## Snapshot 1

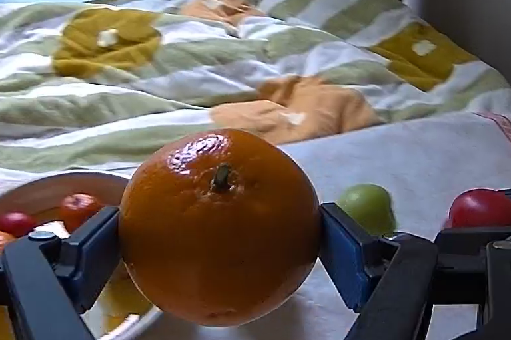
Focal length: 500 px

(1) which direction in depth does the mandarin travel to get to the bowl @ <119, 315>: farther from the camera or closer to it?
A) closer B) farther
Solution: B
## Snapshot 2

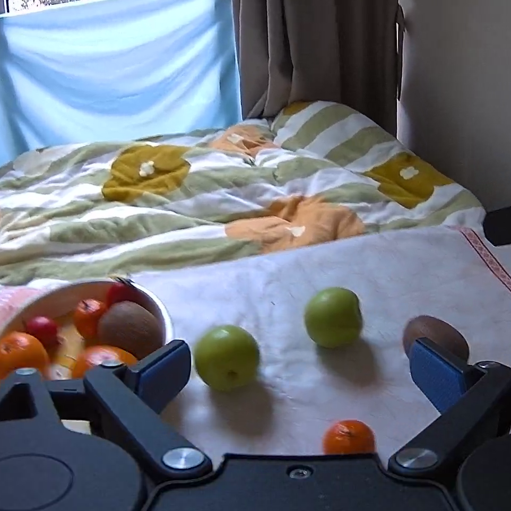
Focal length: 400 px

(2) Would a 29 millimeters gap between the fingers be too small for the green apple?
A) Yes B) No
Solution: A
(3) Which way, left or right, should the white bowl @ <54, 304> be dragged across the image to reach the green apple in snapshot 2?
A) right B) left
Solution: A
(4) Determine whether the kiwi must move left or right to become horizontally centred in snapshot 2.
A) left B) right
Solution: A
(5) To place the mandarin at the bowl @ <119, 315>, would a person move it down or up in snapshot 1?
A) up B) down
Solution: B
